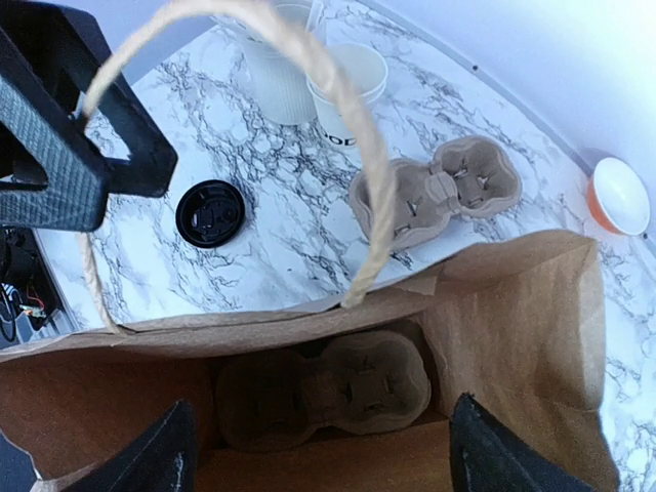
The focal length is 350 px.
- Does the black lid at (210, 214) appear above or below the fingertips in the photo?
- The black lid at (210, 214) appears above the fingertips in the photo.
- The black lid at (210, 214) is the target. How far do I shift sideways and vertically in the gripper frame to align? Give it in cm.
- You'd move 13.8 cm to the left and 7.1 cm down.
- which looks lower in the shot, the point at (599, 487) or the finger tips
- In the shot, the point at (599, 487) appears lower than the finger tips.
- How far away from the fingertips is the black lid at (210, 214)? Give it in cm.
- I'd put it at 38.0 cm.
